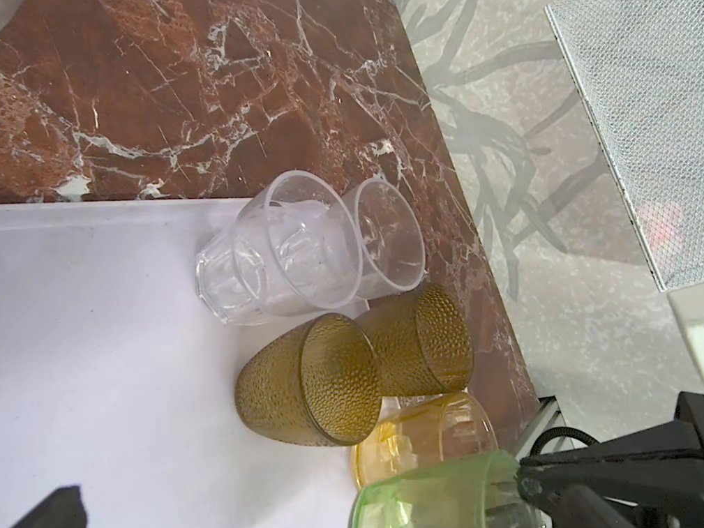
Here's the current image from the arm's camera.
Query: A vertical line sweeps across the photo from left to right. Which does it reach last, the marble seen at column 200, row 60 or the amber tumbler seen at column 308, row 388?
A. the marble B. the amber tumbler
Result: B.
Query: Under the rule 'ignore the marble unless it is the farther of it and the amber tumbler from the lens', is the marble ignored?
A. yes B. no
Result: B.
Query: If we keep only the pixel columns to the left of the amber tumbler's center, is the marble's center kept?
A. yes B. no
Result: A.
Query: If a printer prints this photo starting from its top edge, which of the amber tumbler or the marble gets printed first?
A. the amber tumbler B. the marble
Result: B.
